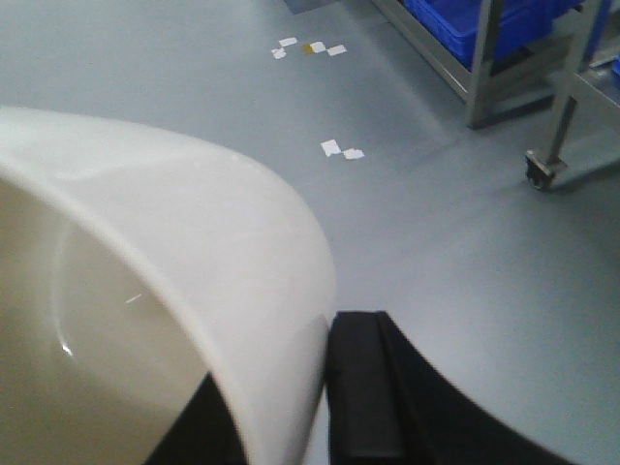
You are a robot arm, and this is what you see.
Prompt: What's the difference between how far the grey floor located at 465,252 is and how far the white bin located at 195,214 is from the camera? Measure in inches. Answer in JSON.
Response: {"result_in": 43.7}

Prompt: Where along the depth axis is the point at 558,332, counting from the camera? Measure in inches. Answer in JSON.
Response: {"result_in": 41.5}

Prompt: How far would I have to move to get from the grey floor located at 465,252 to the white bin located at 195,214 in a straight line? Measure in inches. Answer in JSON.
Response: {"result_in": 46.9}

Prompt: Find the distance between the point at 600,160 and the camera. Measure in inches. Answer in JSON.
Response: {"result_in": 52.1}

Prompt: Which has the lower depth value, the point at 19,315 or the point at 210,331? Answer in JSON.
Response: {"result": "point at 210,331"}

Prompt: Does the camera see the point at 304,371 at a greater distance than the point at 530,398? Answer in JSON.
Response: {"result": false}

